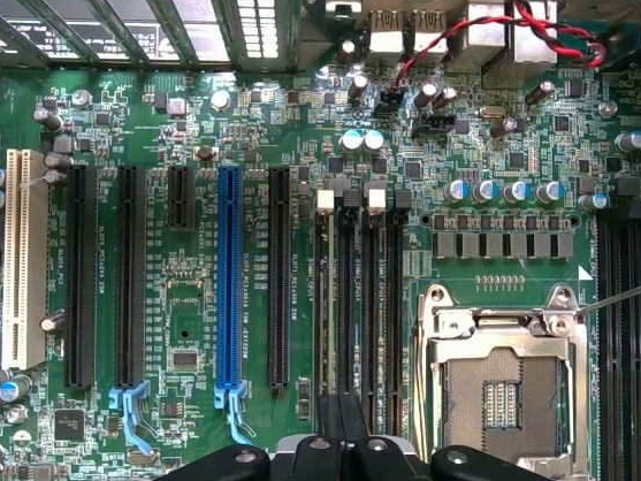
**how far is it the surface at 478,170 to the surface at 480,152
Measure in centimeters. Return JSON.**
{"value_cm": 0.8}

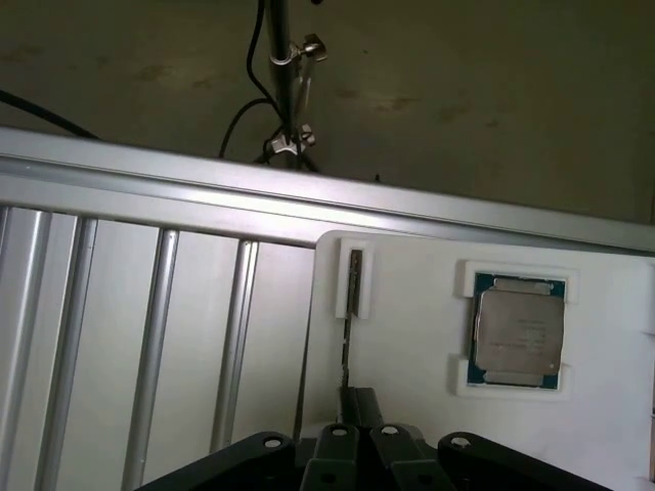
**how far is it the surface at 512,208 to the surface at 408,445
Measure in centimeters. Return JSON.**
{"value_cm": 15.5}

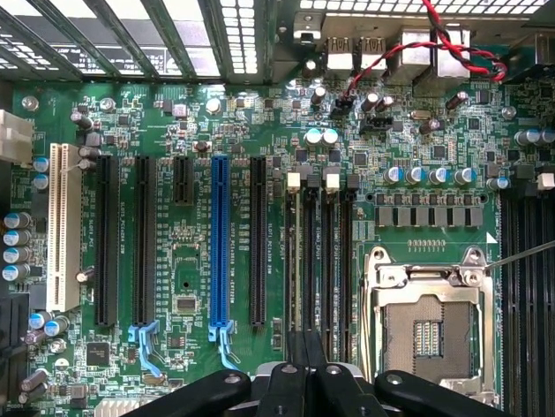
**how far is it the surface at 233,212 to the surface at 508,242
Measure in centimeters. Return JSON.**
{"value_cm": 15.9}

